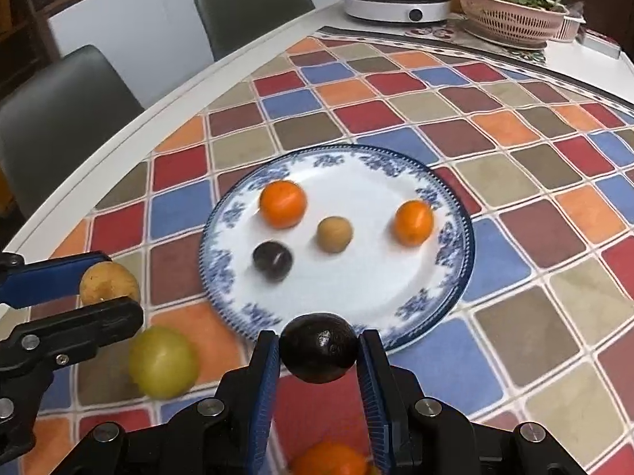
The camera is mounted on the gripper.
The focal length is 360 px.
### how wide would u say the small orange at pixel 282,204 is
(in cm)
3.8

### which of the blue-and-white plate and the big yellow-green fruit at pixel 164,365 does the camera see from farther away
blue-and-white plate

### What's the z-distance of the small orange at pixel 282,204 from the camera in cm?
27.5

